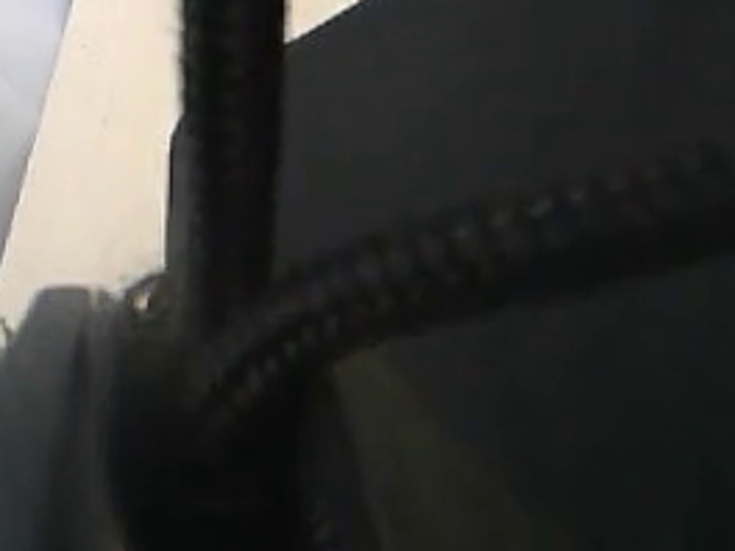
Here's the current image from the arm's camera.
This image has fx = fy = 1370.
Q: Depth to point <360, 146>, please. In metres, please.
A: 0.234 m.
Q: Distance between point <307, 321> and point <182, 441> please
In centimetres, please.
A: 1.4 cm.
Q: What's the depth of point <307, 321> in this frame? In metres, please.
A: 0.100 m.
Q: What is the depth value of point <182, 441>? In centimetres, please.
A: 10.5 cm.
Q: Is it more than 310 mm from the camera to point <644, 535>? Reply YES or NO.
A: NO.
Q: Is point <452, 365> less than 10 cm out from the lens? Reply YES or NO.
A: NO.
